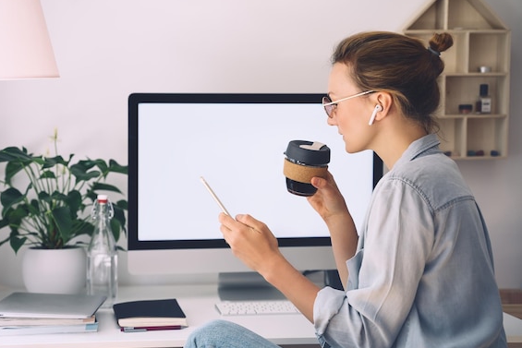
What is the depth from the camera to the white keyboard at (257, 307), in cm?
187.5
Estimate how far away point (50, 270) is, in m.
1.953
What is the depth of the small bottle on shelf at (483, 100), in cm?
228.5
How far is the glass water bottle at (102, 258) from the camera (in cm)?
195.1
